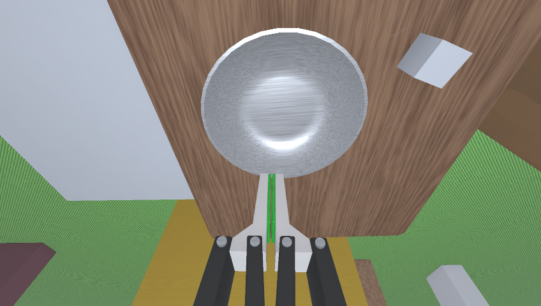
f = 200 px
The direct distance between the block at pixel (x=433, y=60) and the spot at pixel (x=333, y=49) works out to 9 cm.
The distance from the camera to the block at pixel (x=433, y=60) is 17 cm.
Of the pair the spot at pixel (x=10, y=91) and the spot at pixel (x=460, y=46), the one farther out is the spot at pixel (x=10, y=91).
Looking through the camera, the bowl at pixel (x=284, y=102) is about 23 cm away.
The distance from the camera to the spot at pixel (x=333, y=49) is 17 cm.
